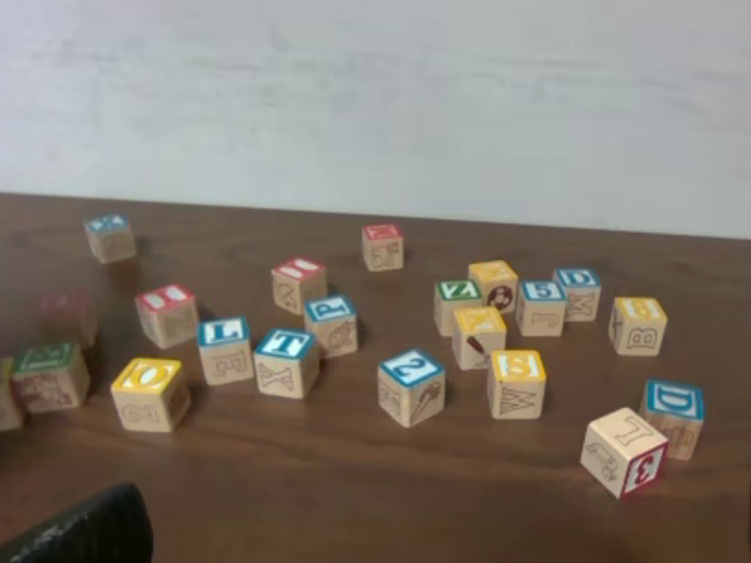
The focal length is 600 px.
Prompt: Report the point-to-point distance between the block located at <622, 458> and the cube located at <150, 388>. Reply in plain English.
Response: Approximately 25.2 cm.

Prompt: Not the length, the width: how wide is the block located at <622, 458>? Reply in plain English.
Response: Looks like 4.5 cm.

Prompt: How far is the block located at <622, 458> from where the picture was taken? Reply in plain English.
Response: Around 29.4 cm.

